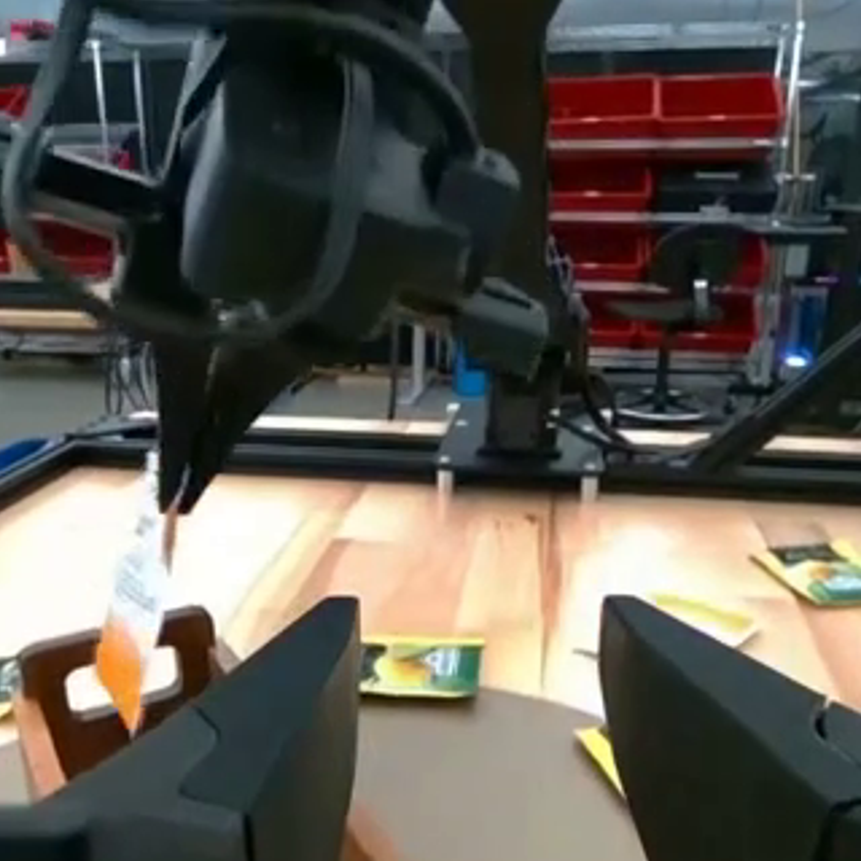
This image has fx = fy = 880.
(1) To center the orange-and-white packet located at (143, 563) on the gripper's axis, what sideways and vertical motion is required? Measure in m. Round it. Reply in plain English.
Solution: It's 0.09 m to the left and 0.06 m down.
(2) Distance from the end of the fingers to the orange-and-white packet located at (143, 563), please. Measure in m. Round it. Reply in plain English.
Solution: Estimated at 0.19 m.
